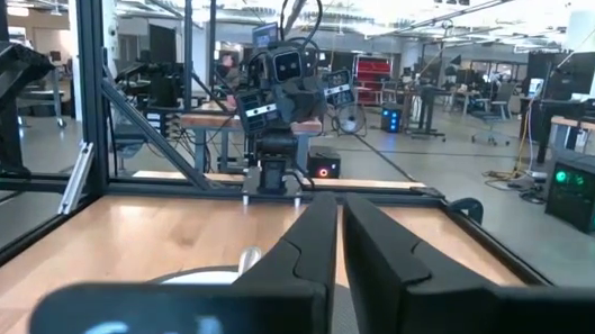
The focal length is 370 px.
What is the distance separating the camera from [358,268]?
0.087m

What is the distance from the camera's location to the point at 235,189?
80.1cm

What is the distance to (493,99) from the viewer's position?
185.35 inches

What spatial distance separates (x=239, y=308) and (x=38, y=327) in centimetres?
2.0

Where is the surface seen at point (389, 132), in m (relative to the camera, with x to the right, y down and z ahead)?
(1.249, -0.476, 4.886)

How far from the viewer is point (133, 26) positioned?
12.461 feet

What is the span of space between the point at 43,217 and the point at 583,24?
17.395 feet

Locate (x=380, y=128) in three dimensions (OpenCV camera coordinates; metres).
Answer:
(1.133, -0.525, 4.913)

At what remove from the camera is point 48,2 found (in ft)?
11.066

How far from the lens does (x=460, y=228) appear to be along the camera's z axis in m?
0.734

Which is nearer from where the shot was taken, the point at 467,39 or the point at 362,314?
the point at 362,314

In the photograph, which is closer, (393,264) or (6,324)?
(393,264)

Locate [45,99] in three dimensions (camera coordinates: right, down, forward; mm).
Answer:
(-2296, -616, 3267)

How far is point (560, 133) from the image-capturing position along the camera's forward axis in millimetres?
3291

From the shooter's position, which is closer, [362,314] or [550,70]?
[362,314]

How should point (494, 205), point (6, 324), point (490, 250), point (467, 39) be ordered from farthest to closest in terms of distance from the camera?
point (467, 39) → point (494, 205) → point (490, 250) → point (6, 324)

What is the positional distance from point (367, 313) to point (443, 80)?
17.106ft

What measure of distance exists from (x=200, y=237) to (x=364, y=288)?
0.584 m

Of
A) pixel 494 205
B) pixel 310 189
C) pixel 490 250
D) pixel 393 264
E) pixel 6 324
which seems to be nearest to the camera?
pixel 393 264

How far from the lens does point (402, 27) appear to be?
14.938 ft

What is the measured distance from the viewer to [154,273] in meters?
0.521

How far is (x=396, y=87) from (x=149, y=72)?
3582 mm

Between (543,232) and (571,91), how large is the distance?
1.562 metres
